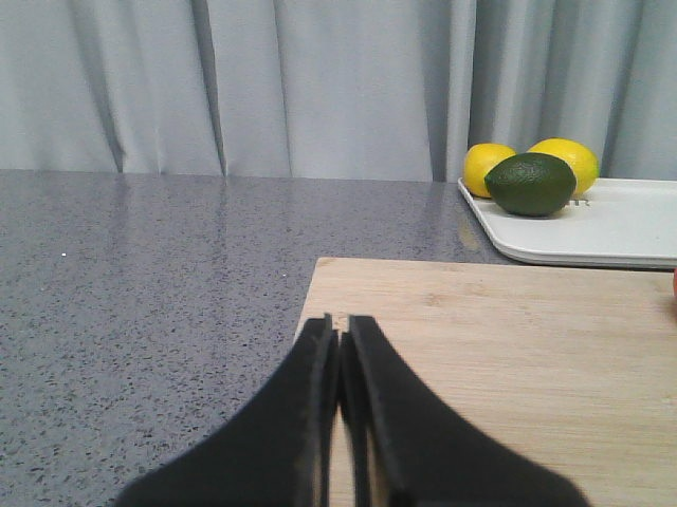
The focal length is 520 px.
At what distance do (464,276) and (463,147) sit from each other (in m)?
0.356

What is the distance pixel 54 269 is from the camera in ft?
1.327

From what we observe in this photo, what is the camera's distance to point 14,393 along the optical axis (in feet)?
0.850

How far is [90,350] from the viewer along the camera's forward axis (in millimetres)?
297

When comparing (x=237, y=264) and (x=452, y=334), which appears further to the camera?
(x=237, y=264)

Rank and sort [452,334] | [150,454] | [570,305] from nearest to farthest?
1. [150,454]
2. [452,334]
3. [570,305]

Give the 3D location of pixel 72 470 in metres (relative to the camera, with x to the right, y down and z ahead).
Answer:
(-0.109, 0.098, 0.213)

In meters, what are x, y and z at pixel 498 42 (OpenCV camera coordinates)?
(0.200, -0.236, 0.656)

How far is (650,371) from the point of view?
0.261m

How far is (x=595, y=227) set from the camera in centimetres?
50.7

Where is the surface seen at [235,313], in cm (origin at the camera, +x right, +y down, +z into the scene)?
(-6.8, 5.5, 34.0)

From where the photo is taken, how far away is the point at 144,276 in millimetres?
394

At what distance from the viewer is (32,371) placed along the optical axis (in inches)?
10.92

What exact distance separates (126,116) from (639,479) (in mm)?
661

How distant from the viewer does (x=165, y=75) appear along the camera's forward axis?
2.127 ft

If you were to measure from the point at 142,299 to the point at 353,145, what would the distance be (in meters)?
0.393

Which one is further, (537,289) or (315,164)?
(315,164)

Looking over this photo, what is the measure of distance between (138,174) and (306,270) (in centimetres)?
40.0

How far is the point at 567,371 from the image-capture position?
0.260m

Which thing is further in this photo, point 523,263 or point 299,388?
point 523,263

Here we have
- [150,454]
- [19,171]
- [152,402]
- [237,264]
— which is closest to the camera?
[150,454]

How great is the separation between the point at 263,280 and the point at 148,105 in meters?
0.390

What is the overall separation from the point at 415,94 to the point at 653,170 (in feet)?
1.097
